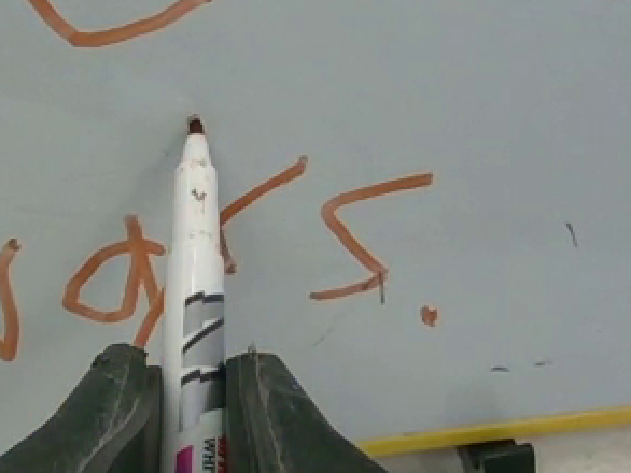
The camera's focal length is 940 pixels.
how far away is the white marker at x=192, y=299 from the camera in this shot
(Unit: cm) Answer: approx. 14.7 cm
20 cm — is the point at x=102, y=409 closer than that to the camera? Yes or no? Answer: yes
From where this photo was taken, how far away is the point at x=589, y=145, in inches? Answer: approx. 8.0 in
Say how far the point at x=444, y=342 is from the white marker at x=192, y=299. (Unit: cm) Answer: approx. 9.5 cm
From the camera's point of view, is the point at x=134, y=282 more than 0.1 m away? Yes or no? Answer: yes
